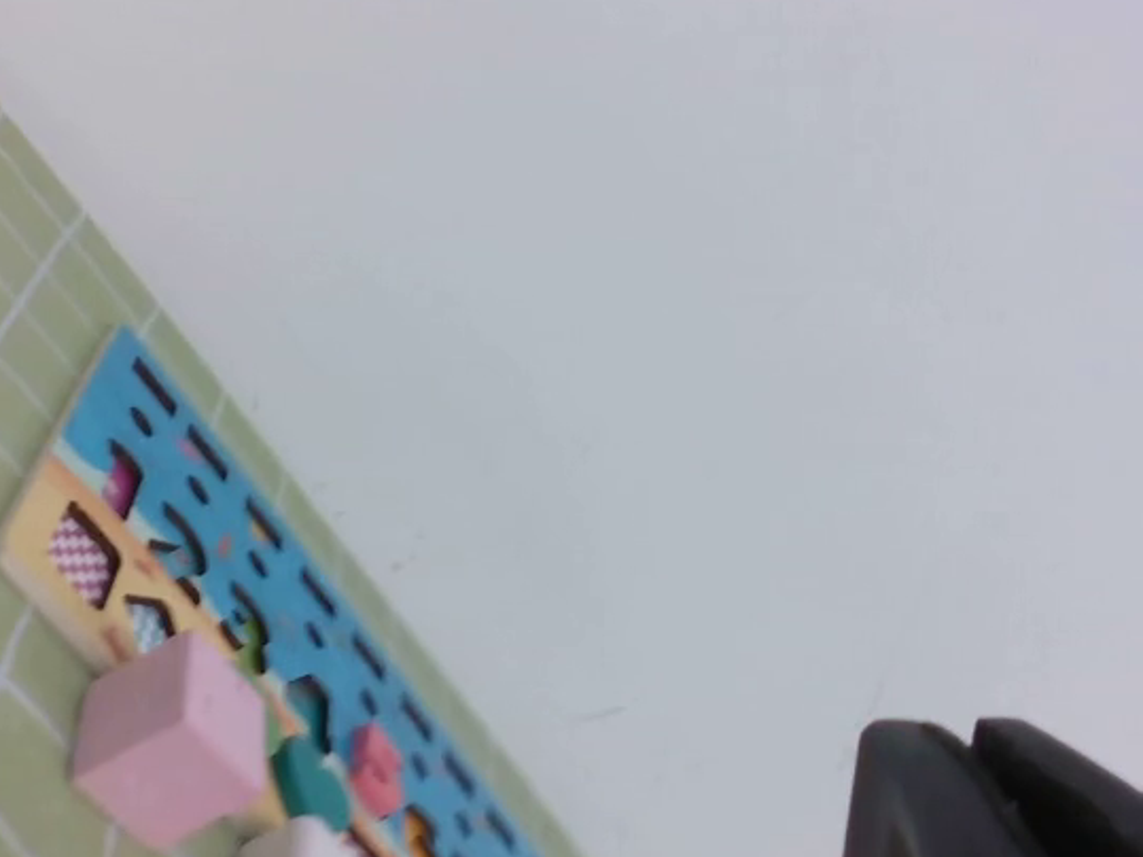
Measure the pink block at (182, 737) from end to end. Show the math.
Real size ≈ 5.3 cm
Endpoints: (83, 790), (259, 696)
Size in pixels = √((259 − 83)² + (790 − 696)²) = 200 px
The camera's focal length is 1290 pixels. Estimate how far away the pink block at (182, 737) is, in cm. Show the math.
Depth = focal length × real size ÷ size in pixels = 1290 × 5.3 ÷ 200 = 34.2 cm
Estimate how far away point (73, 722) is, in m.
0.339
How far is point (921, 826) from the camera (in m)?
0.093
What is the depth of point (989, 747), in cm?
10.7
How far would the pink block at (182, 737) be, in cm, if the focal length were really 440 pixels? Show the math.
Depth = focal length × real size ÷ size in pixels = 440 × 5.3 ÷ 200 = 11.7 cm
